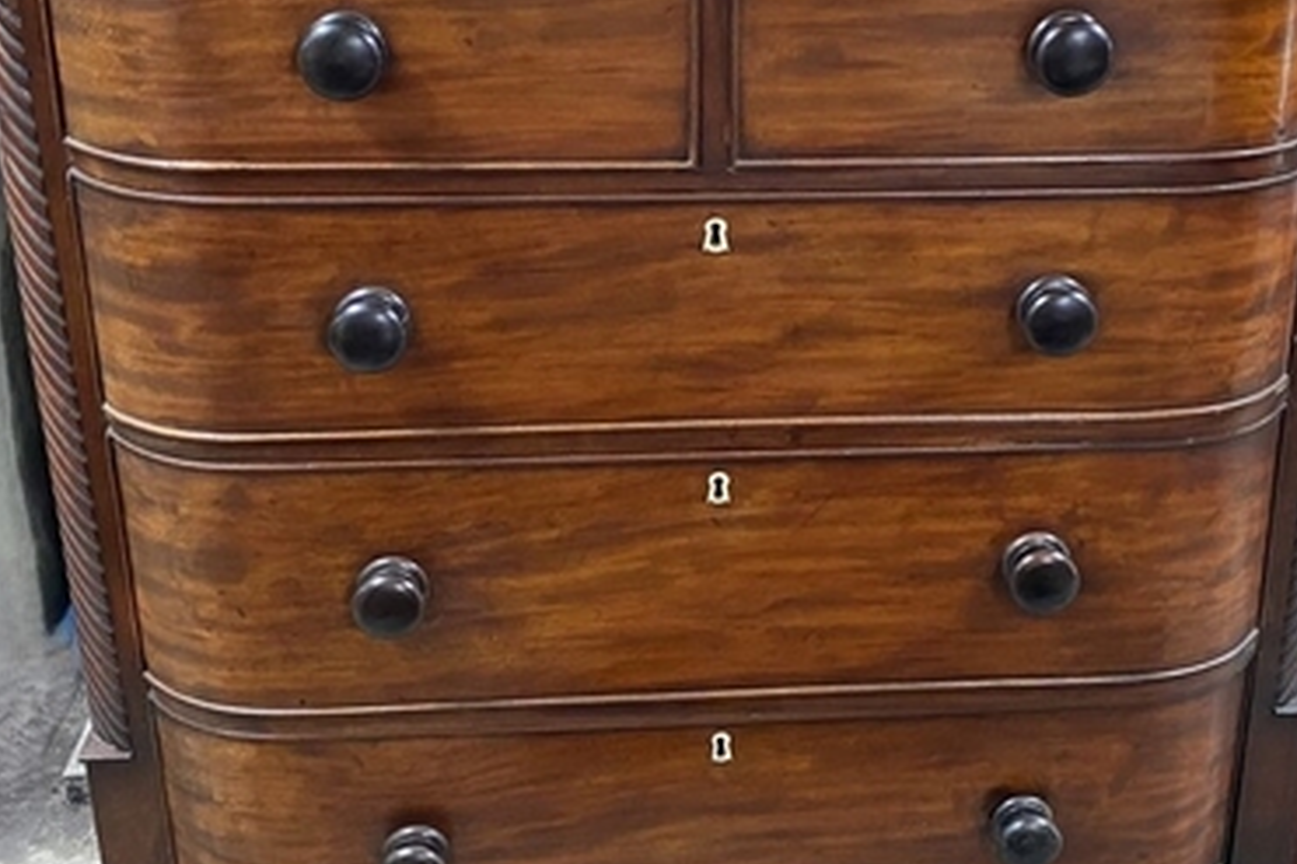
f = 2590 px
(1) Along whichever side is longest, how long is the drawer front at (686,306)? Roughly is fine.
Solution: It's about 3 ft long.
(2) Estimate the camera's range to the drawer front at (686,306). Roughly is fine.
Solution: Estimated at 7 ft.
